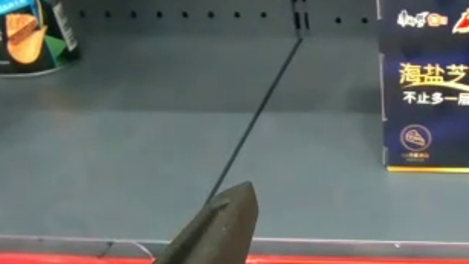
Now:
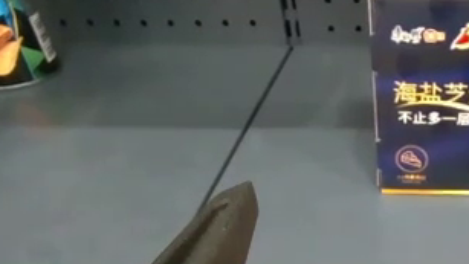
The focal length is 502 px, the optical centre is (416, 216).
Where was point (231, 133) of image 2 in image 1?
[244, 117]
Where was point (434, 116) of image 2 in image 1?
[437, 96]
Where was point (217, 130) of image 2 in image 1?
[230, 114]
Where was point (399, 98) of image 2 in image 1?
[404, 79]
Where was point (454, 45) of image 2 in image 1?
[455, 28]
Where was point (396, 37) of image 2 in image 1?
[402, 21]
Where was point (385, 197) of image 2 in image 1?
[391, 174]
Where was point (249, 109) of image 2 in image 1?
[261, 94]
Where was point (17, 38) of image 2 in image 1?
[42, 27]
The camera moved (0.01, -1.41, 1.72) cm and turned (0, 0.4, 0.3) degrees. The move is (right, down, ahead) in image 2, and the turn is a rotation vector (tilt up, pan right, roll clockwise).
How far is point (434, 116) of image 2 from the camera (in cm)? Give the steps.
In image 1: (437, 96)
Lens distortion: small
Without the rotation = (437, 96) rotated by (0, -0.4, -0.3) degrees = (433, 96)
Parallax in y = 96 − 116 = -20 px
Pixels from centre = 96 − 216 = -120 px
Depth = (focal length × move down − pixels from centre × move ahead) / parallax = (502 × (-1.41) − (-120) × 1.72) / (-20) = (-707.82 − (-206.4)) / (-20) = -501.42 / (-20) = 25.1 cm
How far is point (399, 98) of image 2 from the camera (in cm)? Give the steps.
In image 1: (404, 79)
Lens distortion: small
Without the rotation = (404, 79) rotated by (0, -0.4, -0.3) degrees = (400, 79)
Parallax in y = 79 − 98 = -19 px
Pixels from centre = 79 − 216 = -137 px
Depth = (focal length × move down − pixels from centre × move ahead) / parallax = (502 × (-1.41) − (-137) × 1.72) / (-19) = (-707.82 − (-235.64)) / (-19) = -472.18 / (-19) = 24.9 cm
